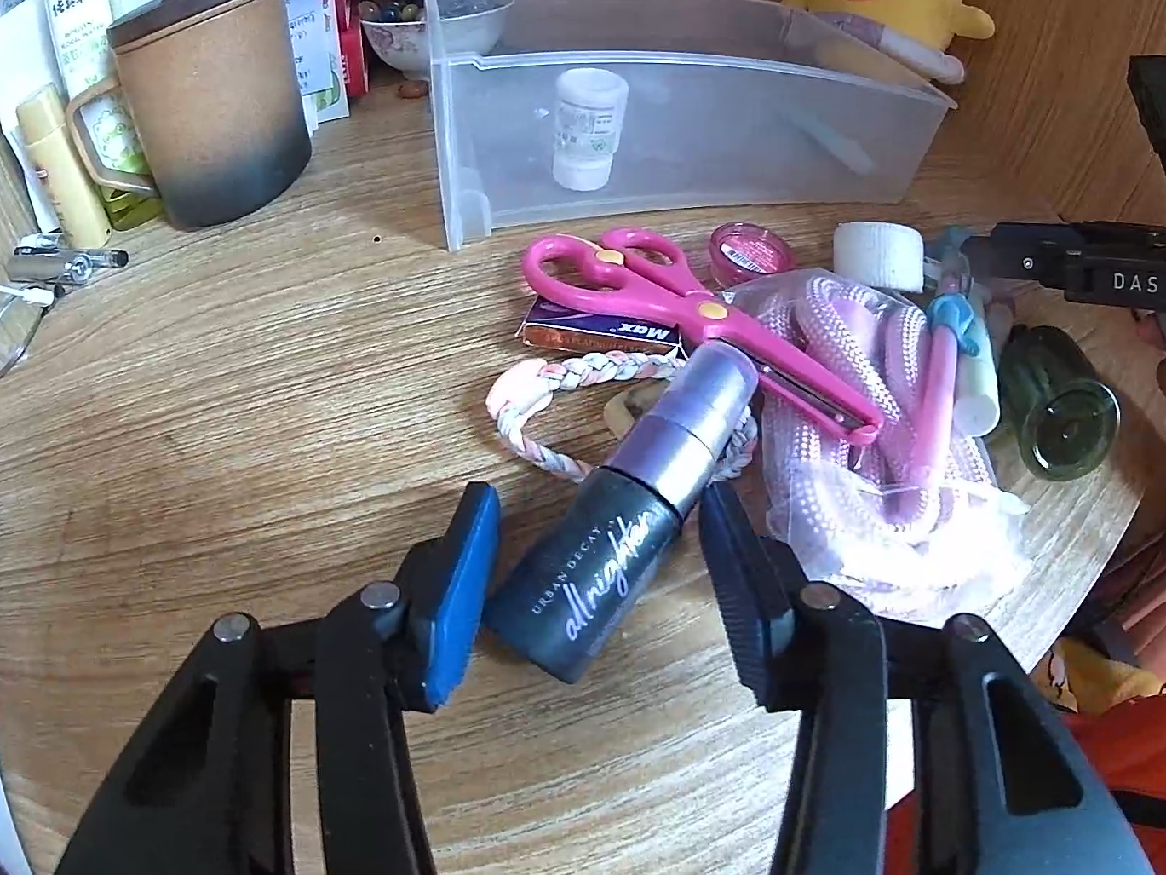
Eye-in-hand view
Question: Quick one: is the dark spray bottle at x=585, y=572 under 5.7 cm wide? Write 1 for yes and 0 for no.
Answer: 1

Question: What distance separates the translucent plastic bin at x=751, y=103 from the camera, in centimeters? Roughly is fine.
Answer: 18

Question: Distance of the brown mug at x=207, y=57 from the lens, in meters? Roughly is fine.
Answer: 0.14

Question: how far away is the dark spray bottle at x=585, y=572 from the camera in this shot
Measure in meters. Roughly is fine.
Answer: 0.10

